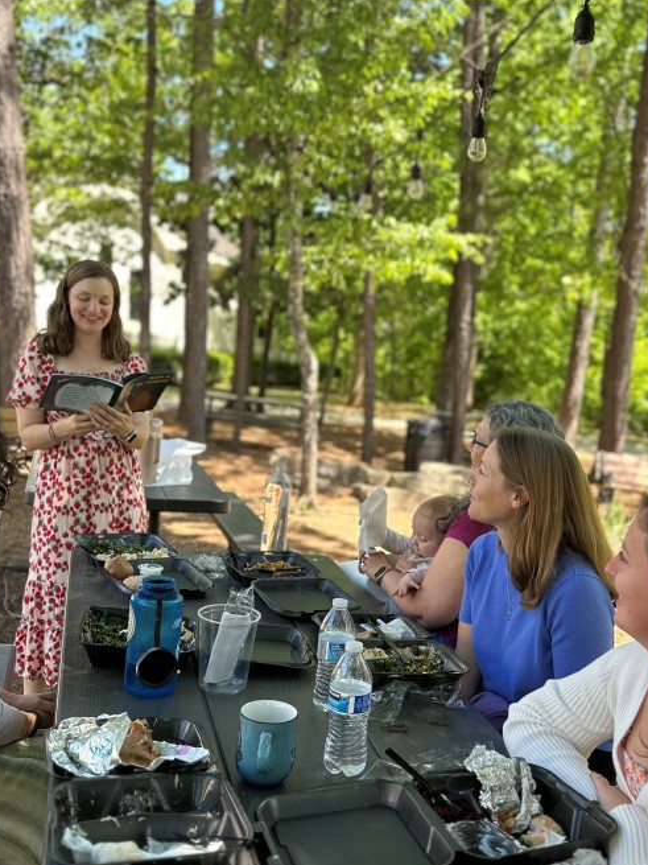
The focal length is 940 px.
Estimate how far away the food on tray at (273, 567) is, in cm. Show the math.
Endpoints: (237, 568), (307, 565)
Physical size ≈ 25.7 cm
Size in the image = √((307 − 237)² + (568 − 565)²) = 70 px
Depth = focal length × physical size / size in the image = 940 × 25.7 / 70 = 345.1 cm
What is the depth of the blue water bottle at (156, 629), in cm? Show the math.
Endpoints: (159, 575), (148, 697)
Physical size ≈ 30.4 cm
Size in the image = √((159 − 148)² + (697 − 575)²) = 122 px
Depth = focal length × physical size / size in the image = 940 × 30.4 / 122 = 234.2 cm
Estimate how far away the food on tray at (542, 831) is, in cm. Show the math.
Endpoints: (520, 837), (566, 836)
Physical size ≈ 8.4 cm
Size in the image = √((566 − 520)² + (837 − 836)²) = 46 px
Depth = focal length × physical size / size in the image = 940 × 8.4 / 46 = 171.7 cm
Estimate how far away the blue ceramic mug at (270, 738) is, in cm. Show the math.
Endpoints: (266, 699), (266, 788)
Physical size ≈ 17.4 cm
Size in the image = 788 − 699 = 89 px
Depth = focal length × physical size / size in the image = 940 × 17.4 / 89 = 183.8 cm
